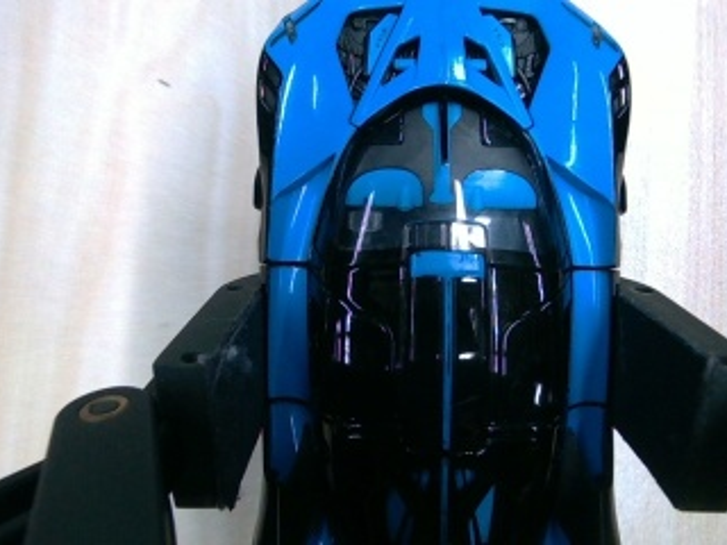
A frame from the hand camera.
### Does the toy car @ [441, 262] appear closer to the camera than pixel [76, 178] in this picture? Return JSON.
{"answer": true}

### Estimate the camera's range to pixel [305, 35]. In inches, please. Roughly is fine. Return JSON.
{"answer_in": 3}

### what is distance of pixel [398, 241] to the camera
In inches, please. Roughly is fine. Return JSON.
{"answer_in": 3}

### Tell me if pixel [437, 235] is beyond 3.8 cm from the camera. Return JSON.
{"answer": true}

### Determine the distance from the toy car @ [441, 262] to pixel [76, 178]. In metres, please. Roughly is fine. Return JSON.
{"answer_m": 0.12}

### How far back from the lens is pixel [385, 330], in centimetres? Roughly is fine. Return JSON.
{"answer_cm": 8}

